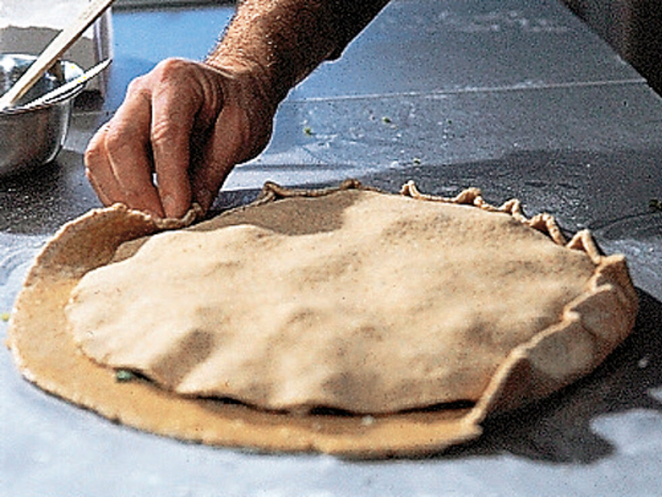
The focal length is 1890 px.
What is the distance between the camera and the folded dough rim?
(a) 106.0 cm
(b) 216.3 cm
(a) 106.0 cm
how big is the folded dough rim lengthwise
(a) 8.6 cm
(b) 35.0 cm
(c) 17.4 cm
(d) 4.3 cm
(b) 35.0 cm
